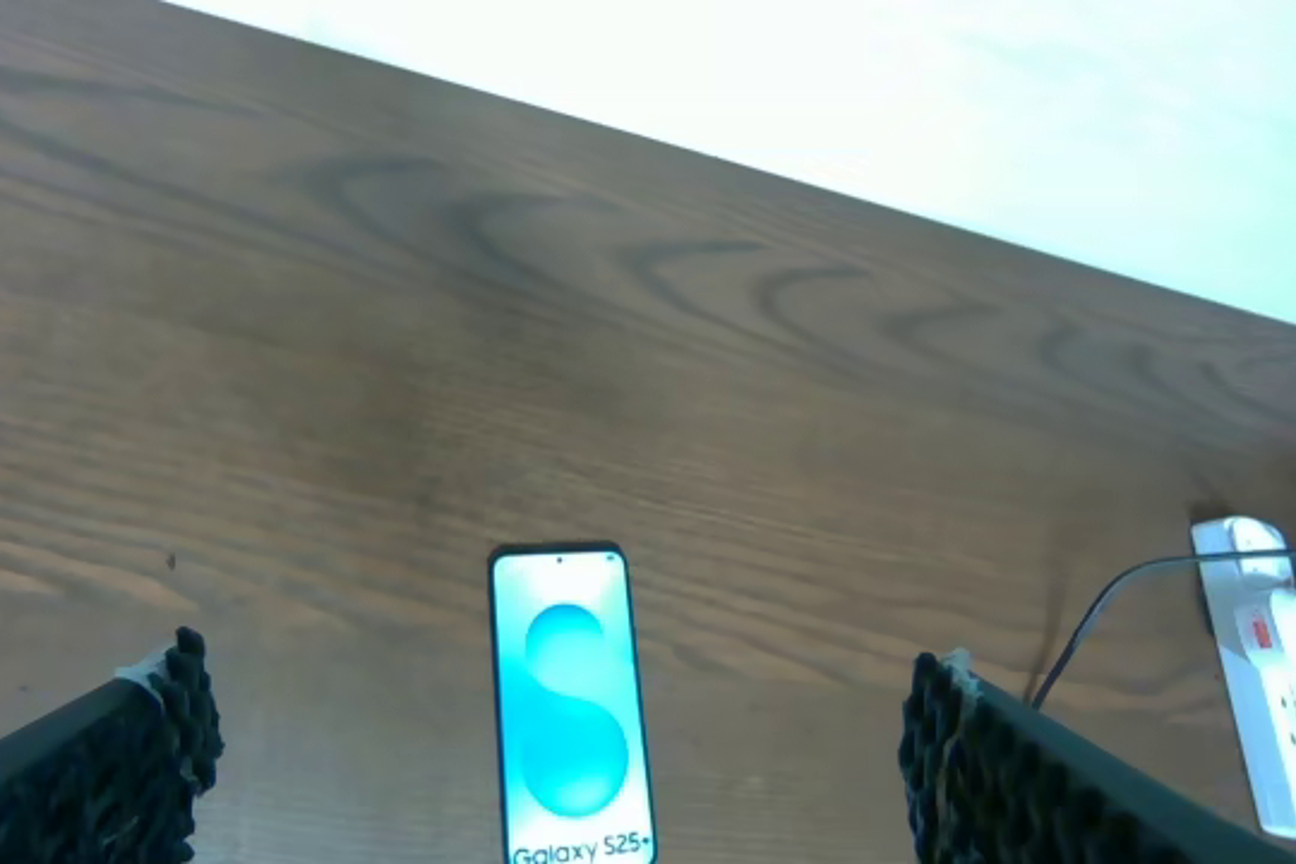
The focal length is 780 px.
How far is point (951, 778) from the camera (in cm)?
9.4
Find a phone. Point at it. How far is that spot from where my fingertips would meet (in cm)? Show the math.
Where the fingertips would meet: at (560, 708), depth ≈ 9.5 cm
Phone: at (574, 781), depth ≈ 37.9 cm
Ahead = object depth - fingertip depth = 37.9 - 9.5 = 28.4 cm
Right of the fingertips ≈ 0.4 cm
Down from the fingertips ≈ 13.6 cm
Distance = √(ahead² + right² + down²) = √(28.4² + 0.4² + 13.6²) = 31.5 cm
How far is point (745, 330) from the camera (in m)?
0.509
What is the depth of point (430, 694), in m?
0.380
